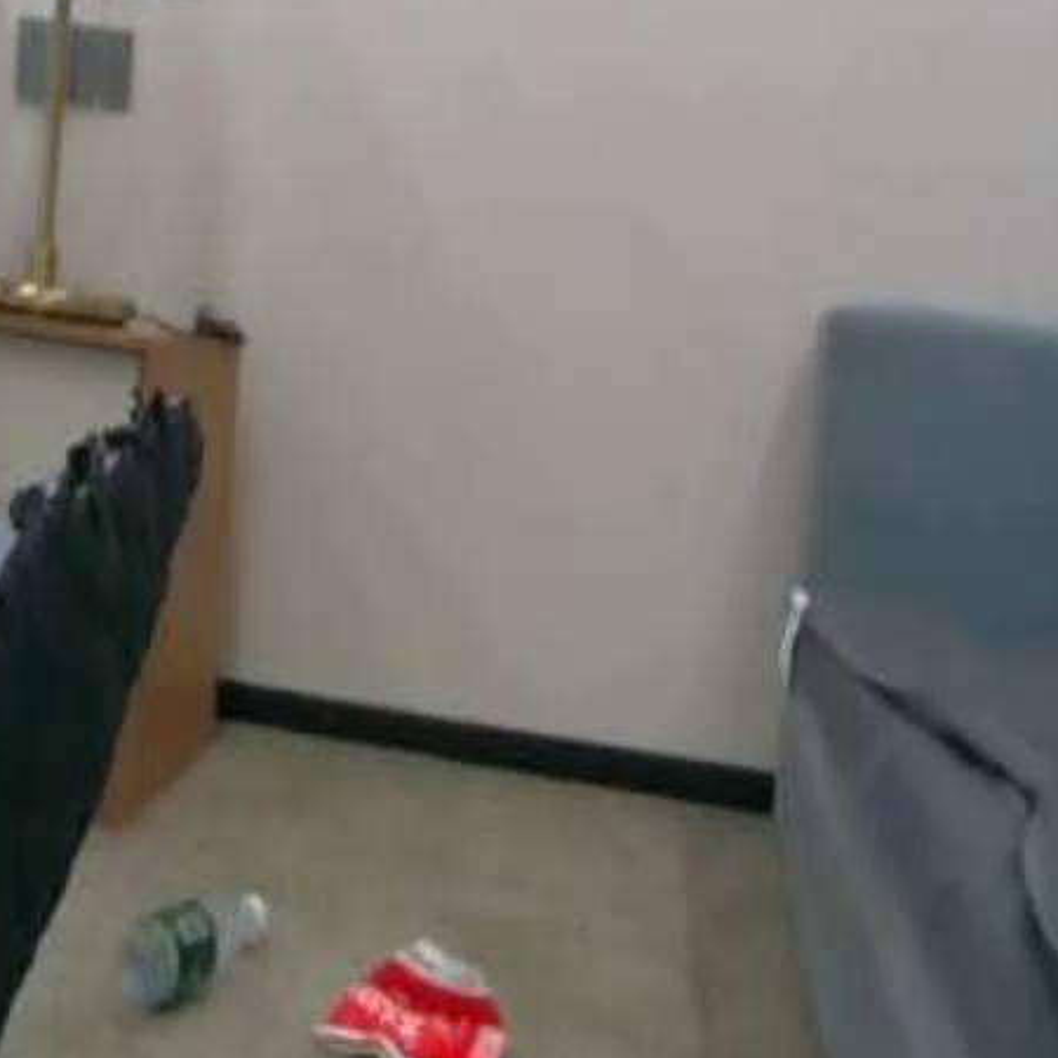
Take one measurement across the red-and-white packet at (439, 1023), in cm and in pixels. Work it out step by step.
Real size ≈ 15.0 cm
Edges: (355, 984), (504, 1054)
Apparent size = √((504 - 355)² + (1054 - 984)²) = 165 px
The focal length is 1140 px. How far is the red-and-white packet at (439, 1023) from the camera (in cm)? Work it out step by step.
Distance from the camera = focal length · real size / apparent size = 1140 · 15.0 / 165 = 103.6 cm
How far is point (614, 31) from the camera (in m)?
1.683
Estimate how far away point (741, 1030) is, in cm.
116.7
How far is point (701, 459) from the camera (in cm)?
169.7
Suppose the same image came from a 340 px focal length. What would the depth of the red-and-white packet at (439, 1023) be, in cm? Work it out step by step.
Distance from the camera = focal length · real size / apparent size = 340 · 15.0 / 165 = 30.9 cm
